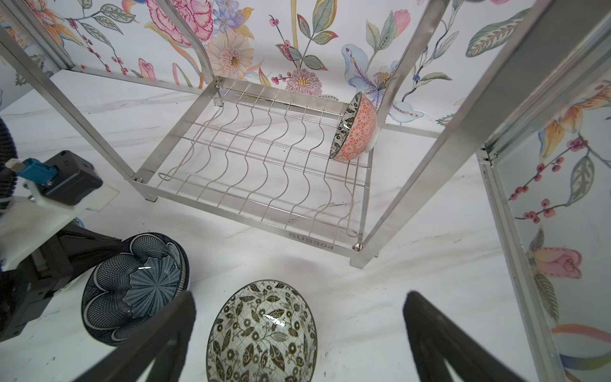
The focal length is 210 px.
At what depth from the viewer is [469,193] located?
410mm

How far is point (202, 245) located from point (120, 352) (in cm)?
31.2

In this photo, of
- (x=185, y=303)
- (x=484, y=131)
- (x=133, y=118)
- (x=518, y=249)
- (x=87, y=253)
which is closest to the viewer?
(x=185, y=303)

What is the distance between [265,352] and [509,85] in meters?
0.317

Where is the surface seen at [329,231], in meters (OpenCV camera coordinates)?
(0.055, 0.081, 0.365)

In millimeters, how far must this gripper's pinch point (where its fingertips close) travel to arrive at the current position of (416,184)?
128

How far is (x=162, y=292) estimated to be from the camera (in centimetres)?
29.1

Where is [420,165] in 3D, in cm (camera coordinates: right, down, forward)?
(9.3, -1.1, 16.1)

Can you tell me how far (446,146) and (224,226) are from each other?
13.21 inches

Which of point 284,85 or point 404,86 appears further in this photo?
point 284,85

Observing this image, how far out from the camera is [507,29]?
0.358 m

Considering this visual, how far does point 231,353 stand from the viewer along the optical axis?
0.812 feet

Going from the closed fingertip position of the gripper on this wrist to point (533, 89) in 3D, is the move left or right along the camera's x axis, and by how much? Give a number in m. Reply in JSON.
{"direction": "right", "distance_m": 0.110}

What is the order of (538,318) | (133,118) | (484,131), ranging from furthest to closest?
(133,118) > (538,318) > (484,131)

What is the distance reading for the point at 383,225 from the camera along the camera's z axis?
8.78 inches

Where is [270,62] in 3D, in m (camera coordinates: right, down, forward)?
(-0.065, -0.264, 0.510)

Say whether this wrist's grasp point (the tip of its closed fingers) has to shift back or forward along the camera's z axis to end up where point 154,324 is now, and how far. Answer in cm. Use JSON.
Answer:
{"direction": "back", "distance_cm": 2.2}

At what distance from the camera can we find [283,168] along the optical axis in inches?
16.76

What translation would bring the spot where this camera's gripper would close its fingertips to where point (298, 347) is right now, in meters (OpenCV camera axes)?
(0.002, 0.135, 0.158)

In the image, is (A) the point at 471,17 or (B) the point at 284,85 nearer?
(A) the point at 471,17

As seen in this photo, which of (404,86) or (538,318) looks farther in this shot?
(404,86)

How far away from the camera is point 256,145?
0.463m

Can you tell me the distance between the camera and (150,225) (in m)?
0.368

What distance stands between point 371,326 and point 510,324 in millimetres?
196

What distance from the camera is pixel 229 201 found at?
393 mm

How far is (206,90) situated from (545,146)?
0.682m

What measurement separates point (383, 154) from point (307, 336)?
35.3 cm
